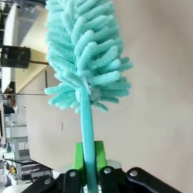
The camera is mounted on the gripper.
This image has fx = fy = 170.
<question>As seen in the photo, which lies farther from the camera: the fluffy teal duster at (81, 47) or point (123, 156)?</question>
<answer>Point (123, 156) is deeper.</answer>
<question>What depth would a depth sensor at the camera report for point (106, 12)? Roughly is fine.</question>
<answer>I'd say 16 cm.</answer>
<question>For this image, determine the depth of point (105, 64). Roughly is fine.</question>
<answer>Its depth is about 15 cm.</answer>
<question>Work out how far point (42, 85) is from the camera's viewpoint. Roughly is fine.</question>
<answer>About 87 cm from the camera.</answer>
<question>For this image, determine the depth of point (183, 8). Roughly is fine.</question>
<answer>Estimated at 29 cm.</answer>
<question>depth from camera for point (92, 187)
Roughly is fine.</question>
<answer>About 11 cm from the camera.</answer>
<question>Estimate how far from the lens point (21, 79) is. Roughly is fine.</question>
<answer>I'd estimate 64 cm.</answer>
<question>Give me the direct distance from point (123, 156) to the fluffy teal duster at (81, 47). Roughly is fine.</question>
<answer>It's about 36 cm.</answer>
